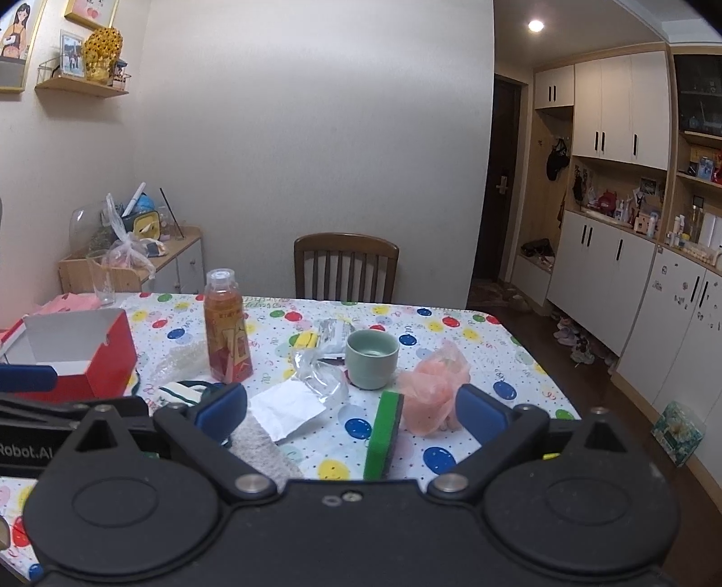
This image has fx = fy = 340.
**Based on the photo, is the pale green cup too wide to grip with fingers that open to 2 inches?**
Yes.

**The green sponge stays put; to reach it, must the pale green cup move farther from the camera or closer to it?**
closer

